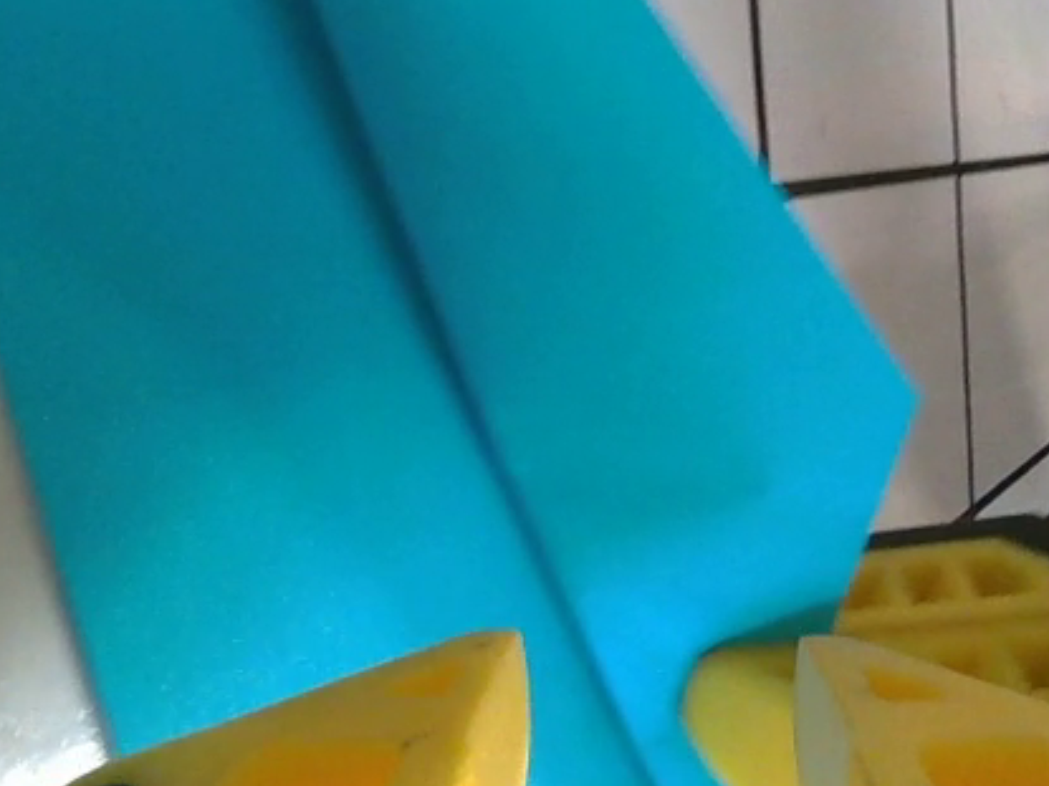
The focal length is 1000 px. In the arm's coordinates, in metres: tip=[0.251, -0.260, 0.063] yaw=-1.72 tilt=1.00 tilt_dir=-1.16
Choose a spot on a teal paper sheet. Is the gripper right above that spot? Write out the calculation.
Teal paper sheet: pixel (413, 324)
Where the gripper would land: (325, 590)
Error right in the image: about 0.013 m
Error up in the image: about 0.034 m
Image right, in the arm's axes = (cos(yaw), sin(yaw)) = (cos(-1.72), sin(-1.72)) = (-0.149, -0.989)
Image up, in the arm's axes = (-sin(yaw), cos(yaw)) = (0.989, -0.149)
Move = error right * image right + error up * image up = 0.013 * (-0.149, -0.989) + 0.034 * (0.989, -0.149) = (0.032, -0.018) m
Target = tip + move = (0.251, -0.260) + (0.032, -0.018) = (0.283, -0.278) m
Distance to move = sqrt(0.032^2 + (-0.018)^2) = 0.037 m
Lined up (within 0.02 m)? 0.037 >= 0.02, so no
